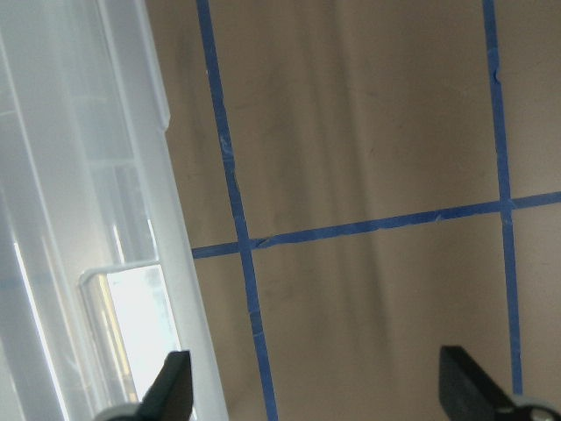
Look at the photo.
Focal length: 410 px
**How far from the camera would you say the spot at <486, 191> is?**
36.4 cm

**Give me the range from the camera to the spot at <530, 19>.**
34.2 cm

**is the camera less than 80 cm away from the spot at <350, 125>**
Yes

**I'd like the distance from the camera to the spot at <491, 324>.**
38.4 cm

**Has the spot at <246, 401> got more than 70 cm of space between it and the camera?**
No

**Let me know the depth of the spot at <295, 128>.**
35.0 cm

